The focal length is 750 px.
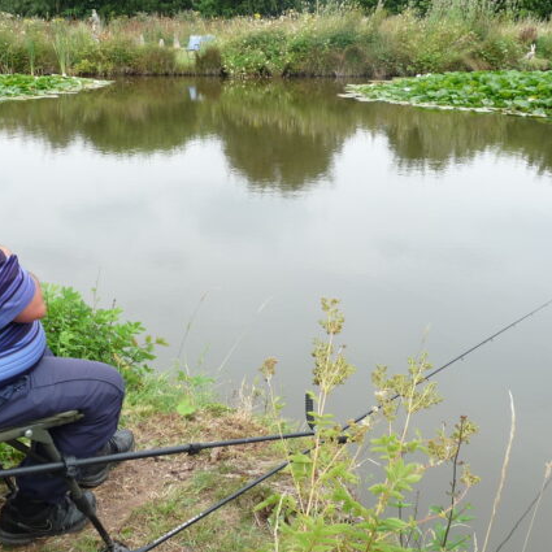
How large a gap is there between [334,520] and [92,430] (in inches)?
31.5

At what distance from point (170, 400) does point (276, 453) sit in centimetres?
60

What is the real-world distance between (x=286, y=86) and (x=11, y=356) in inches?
539

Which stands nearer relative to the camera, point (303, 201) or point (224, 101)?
point (303, 201)

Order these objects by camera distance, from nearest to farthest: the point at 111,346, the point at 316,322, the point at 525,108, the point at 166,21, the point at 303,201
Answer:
the point at 111,346 < the point at 316,322 < the point at 303,201 < the point at 525,108 < the point at 166,21

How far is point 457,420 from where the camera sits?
3067 mm

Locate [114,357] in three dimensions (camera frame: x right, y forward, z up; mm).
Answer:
(-698, 3209, -354)

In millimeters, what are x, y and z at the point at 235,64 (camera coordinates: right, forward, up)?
(-924, 16936, 4849)

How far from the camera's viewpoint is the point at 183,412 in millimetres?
2974

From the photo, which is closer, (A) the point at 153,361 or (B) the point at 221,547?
(B) the point at 221,547

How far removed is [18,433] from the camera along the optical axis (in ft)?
6.54

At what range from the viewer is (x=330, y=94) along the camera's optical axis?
13.5 meters

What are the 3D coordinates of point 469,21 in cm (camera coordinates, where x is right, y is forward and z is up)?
(442, 1719, 583)

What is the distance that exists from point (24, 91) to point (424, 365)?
42.4ft

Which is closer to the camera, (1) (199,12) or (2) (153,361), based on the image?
(2) (153,361)

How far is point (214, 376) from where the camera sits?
11.4 ft

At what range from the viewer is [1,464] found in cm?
256

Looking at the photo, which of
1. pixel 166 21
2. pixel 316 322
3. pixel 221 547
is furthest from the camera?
pixel 166 21

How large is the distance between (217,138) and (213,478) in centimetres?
695

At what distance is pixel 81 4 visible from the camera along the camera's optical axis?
28589 mm

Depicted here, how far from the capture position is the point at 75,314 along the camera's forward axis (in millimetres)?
3122

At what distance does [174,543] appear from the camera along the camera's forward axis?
2261 mm

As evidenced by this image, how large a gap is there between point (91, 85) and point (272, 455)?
541 inches
